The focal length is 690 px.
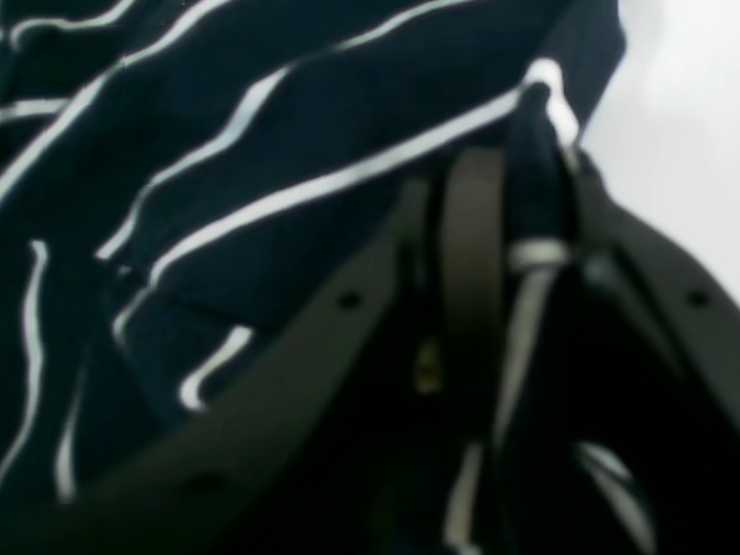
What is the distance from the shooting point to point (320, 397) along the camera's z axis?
7.1cm

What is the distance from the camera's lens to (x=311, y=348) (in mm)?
79

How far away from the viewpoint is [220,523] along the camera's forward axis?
0.056 metres

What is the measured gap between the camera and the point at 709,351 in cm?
6.8

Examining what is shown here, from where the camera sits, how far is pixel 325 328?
8.2cm

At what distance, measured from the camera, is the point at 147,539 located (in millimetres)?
56

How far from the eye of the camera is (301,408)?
69 mm
